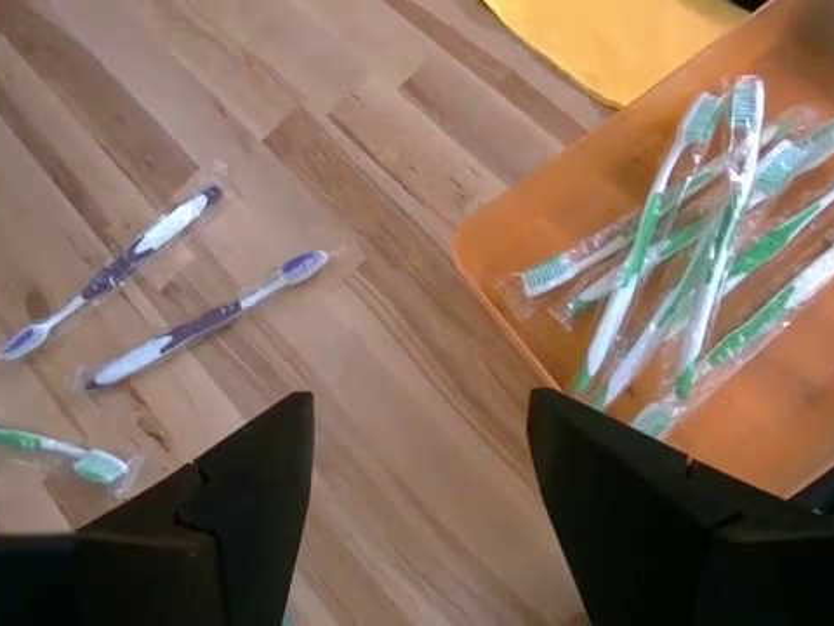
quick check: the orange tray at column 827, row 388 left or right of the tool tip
right
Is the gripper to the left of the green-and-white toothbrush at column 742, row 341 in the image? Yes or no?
yes
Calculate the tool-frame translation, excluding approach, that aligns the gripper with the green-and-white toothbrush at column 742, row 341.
right by 0.191 m, then down by 0.067 m
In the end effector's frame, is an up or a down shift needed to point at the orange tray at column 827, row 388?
down
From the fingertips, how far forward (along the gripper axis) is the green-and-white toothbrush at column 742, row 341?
0.187 m
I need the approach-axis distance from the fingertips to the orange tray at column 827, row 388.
0.171 m
